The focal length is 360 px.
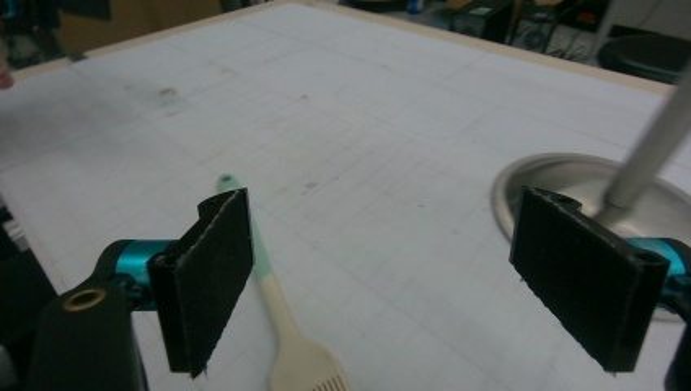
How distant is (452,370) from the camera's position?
17.0cm

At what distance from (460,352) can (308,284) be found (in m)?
0.09

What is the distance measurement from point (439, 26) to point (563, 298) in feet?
9.49

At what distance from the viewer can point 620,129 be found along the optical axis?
32.2 cm

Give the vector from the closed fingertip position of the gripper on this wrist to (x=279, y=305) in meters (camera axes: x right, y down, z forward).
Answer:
(-0.045, 0.055, 0.084)

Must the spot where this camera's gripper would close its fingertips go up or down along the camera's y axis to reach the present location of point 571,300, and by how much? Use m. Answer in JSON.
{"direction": "down", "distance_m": 0.017}

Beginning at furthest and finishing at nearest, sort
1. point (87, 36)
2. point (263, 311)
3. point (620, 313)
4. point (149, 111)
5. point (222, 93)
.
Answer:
point (87, 36), point (222, 93), point (149, 111), point (263, 311), point (620, 313)

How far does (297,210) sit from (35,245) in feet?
0.57

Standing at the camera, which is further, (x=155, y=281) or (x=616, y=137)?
(x=616, y=137)

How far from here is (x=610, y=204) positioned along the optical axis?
0.23 metres

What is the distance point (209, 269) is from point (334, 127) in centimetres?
26.8

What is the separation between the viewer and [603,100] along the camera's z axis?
364mm

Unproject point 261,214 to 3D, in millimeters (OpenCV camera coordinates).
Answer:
(-59, 14, 250)

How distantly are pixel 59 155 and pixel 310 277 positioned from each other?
0.871 ft

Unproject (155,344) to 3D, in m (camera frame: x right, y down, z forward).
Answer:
(-0.098, 0.077, 0.182)

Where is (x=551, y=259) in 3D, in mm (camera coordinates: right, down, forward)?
(50, 16, 85)

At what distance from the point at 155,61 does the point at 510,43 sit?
1727 mm

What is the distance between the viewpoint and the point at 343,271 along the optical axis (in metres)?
0.21

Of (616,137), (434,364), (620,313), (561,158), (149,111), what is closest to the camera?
(620,313)

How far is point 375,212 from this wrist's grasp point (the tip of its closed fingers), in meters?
0.14

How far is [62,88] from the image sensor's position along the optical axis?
410 millimetres

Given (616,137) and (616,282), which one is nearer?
(616,282)

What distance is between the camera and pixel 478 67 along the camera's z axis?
0.43 metres

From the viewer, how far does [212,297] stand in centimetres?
7.8

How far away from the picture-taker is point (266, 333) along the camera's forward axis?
0.608 ft

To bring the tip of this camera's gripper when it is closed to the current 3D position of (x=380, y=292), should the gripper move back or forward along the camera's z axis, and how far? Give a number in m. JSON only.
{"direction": "forward", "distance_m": 0.090}

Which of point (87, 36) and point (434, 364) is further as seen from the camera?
point (87, 36)
